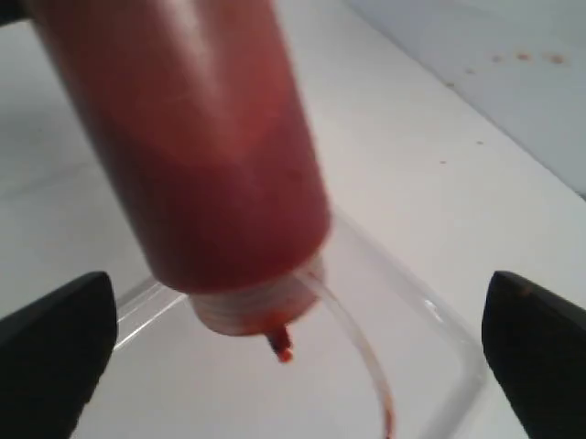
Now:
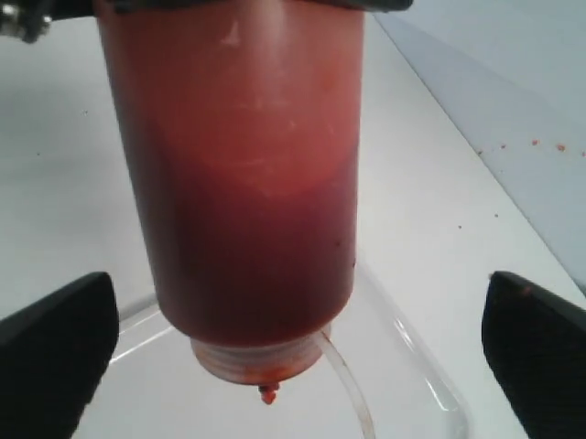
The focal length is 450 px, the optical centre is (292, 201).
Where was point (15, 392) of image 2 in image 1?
on the gripper
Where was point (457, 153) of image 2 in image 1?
[430, 91]
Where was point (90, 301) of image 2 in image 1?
on the gripper
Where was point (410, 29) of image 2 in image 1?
out of view
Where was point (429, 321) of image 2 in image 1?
[428, 262]
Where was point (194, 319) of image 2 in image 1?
moved
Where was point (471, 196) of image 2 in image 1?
[451, 130]
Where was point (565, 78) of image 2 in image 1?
out of view
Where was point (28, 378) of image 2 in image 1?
on the gripper
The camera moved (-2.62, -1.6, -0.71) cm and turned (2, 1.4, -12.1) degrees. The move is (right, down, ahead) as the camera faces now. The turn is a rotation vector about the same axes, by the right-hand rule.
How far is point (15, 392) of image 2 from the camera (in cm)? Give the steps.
In image 1: it moves with the camera, so can't triangulate
Estimated depth: about 8.1 cm
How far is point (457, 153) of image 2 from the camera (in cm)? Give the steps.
In image 1: (430, 91)
Lens distortion: small
With the camera's turn undone = (430, 91) rotated by (-2, -1.4, 12.1) degrees = (435, 138)
Parallax in x = 435 - 457 = -22 px
Pixels from centre = 435 - 292 = 143 px
Depth = (focal length * move right - pixels from centre * move ahead) / parallax = (450 * (-2.62) - 143 * (-0.71)) / (-22) = (-1179 - (-101.53)) / (-22) = -1077.47 / (-22) = 49.0 cm
